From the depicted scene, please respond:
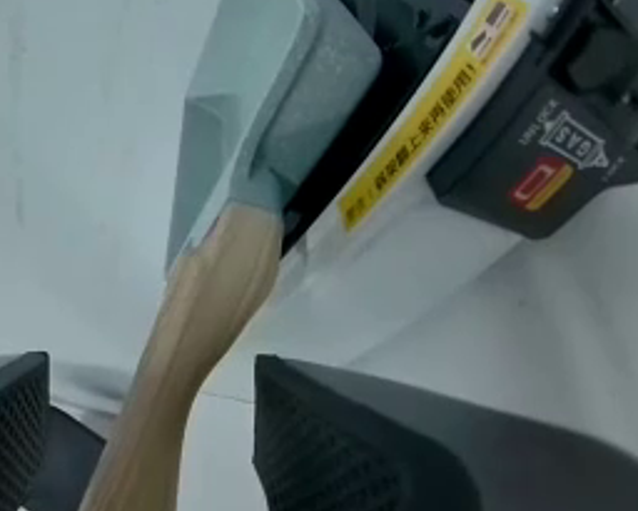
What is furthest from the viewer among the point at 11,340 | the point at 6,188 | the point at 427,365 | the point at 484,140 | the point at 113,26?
the point at 11,340

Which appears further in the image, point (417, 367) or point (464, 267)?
point (417, 367)

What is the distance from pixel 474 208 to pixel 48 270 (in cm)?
68.1

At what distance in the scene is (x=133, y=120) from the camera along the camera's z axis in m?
0.36

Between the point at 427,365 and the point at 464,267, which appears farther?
the point at 427,365

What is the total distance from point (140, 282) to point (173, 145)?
0.31 metres

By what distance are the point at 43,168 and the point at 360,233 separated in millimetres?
447

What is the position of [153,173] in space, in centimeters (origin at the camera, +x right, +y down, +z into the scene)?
(-19.5, -9.8, 42.1)

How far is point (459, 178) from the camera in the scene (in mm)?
105

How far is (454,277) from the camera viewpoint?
6.19 inches

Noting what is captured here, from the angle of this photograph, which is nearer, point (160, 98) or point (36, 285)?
point (160, 98)

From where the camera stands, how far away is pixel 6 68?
0.27 metres

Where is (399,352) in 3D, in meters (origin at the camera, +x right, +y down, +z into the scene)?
(0.042, 0.049, 0.210)

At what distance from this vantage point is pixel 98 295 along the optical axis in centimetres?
63.2

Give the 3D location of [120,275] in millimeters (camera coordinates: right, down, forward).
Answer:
(-327, 45, 588)

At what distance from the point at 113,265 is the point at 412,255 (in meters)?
0.56

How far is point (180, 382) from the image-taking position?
0.09 metres

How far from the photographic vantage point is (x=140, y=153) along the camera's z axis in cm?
39.4

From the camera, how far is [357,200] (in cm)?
12.9

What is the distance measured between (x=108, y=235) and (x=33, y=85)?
26.5 cm

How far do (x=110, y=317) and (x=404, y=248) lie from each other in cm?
73.0

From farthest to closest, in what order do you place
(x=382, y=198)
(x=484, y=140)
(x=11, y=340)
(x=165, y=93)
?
(x=11, y=340), (x=165, y=93), (x=382, y=198), (x=484, y=140)

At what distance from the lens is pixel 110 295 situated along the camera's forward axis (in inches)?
24.99
